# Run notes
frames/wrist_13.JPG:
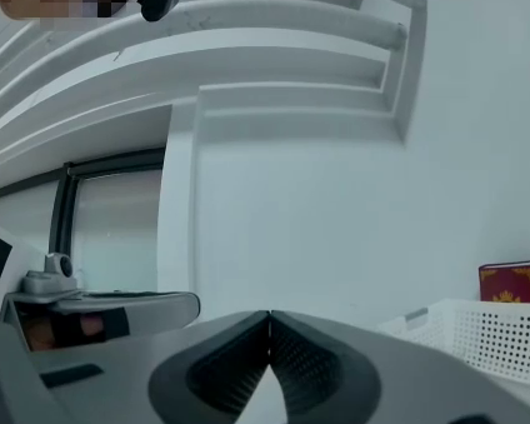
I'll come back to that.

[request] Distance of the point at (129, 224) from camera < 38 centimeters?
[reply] nope
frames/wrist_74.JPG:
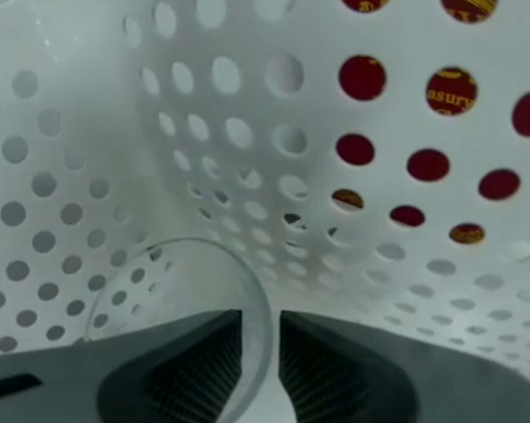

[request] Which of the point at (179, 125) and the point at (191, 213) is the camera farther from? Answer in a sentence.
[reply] My answer is the point at (191, 213).
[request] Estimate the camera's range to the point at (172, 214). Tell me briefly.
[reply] Around 12.2 centimeters.
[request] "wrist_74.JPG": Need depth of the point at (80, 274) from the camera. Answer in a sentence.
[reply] That's 8.7 centimeters.
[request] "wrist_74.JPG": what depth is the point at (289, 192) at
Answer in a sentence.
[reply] I'd estimate 7.1 centimeters.
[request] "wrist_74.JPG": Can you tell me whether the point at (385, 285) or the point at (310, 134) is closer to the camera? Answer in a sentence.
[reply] The point at (310, 134) is closest.
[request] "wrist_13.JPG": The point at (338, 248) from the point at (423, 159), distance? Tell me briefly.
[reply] Estimated: 55.1 centimeters.
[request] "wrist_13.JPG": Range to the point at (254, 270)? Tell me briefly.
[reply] 59.8 centimeters from the camera.
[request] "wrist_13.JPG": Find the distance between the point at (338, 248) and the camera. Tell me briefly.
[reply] Roughly 62.9 centimeters from the viewpoint.
